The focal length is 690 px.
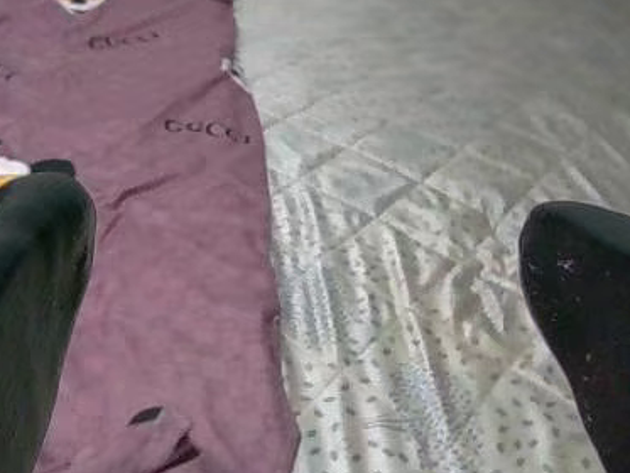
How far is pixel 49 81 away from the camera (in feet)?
2.56

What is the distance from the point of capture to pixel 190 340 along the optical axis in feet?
1.65

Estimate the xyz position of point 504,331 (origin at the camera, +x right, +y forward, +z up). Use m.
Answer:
(0.156, 0.594, -0.078)

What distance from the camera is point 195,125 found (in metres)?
0.74

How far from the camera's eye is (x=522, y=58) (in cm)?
105.7

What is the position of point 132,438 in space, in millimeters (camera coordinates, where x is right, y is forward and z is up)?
(-95, 363, -105)

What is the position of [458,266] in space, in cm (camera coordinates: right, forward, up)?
(13.1, 65.1, -2.6)

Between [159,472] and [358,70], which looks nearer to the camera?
[159,472]

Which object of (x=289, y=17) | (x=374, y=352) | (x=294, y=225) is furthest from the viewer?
(x=289, y=17)

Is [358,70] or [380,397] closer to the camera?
[380,397]

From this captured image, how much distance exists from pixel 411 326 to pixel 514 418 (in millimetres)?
104

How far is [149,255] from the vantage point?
0.57 metres

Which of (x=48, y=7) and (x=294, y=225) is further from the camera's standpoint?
(x=48, y=7)

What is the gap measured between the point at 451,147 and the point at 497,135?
7.5 centimetres

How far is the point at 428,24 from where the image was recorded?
3.675ft

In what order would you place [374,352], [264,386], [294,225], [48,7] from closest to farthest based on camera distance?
[264,386], [374,352], [294,225], [48,7]

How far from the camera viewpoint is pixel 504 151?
32.52 inches

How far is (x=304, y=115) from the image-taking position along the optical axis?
83.2 cm

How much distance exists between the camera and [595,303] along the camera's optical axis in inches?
3.42

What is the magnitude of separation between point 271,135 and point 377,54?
0.29 meters

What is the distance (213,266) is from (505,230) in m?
0.31

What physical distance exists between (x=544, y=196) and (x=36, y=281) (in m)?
0.74

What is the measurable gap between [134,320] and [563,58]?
83.7cm
